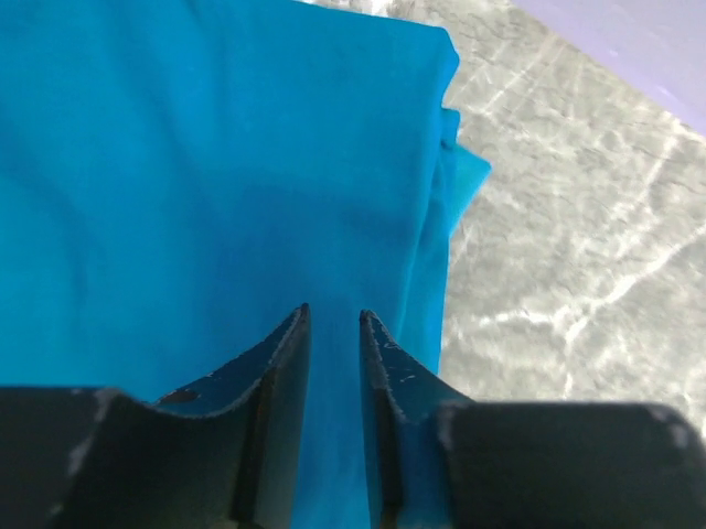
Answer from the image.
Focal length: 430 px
[INFO] the point at (595, 234) distance from lens (millimeters): 264
[INFO] camera depth of the point at (217, 117) (millimeters): 170
[INFO] additional distance the point at (683, 360) beyond the point at (413, 177) (millimeters): 114
[INFO] depth reading for the point at (432, 255) (millimeters): 190
[INFO] the point at (253, 49)-the point at (485, 121) closer to camera: point at (253, 49)
